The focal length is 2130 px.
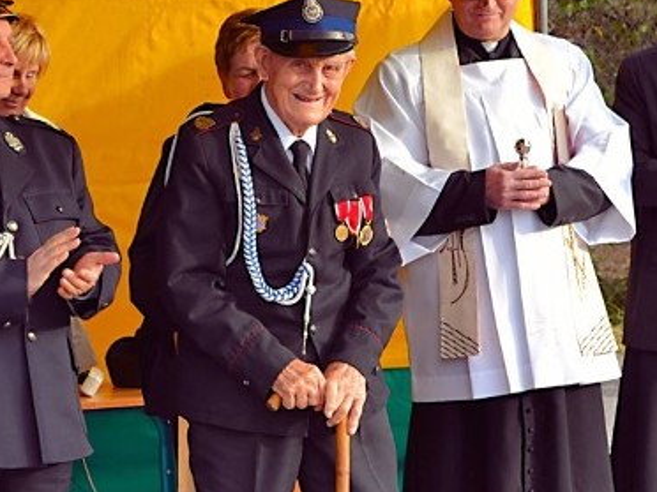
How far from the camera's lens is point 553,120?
5661 millimetres

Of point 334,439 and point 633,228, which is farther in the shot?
point 633,228

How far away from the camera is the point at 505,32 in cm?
566

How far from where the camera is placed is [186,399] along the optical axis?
4786mm

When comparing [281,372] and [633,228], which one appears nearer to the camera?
[281,372]

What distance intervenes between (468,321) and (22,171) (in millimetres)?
1408

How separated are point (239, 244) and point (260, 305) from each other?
15 cm

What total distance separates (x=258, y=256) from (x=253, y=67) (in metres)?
0.97

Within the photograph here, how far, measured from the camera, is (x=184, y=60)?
6.55m

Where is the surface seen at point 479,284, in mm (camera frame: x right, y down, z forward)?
(389, 100, 5544)

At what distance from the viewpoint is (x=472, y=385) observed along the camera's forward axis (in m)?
5.54

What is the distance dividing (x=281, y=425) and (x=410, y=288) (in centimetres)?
103

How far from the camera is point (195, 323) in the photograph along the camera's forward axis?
4679 millimetres

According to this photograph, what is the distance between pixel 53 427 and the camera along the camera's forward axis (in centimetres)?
455

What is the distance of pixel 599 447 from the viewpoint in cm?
573

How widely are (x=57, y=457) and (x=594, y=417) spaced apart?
5.71ft

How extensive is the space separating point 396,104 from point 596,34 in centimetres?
632

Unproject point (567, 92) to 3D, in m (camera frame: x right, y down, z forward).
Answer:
(0.64, -0.41, 5.71)

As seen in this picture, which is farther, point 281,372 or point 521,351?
point 521,351

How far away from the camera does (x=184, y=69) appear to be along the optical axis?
6555mm

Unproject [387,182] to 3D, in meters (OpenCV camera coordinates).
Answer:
(0.15, -0.16, 5.52)
